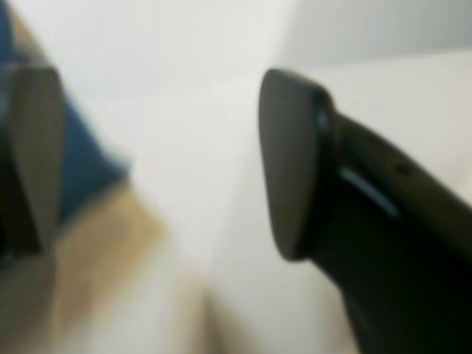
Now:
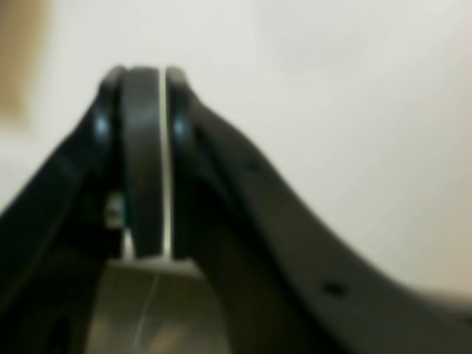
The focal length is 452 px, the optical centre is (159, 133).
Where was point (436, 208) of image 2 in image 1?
out of view
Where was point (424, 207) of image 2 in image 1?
out of view
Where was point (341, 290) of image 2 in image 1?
on the gripper
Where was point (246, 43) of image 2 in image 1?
out of view
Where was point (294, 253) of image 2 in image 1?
on the gripper
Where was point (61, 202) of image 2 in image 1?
on the gripper
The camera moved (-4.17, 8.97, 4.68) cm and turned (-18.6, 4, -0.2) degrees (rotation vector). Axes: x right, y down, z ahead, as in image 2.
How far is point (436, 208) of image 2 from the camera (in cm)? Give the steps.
Same point in image 1: out of view, so can't triangulate
Estimated depth ≈ 25.0 cm
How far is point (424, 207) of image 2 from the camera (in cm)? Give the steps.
Same point in image 1: out of view, so can't triangulate
Estimated depth ≈ 24.8 cm
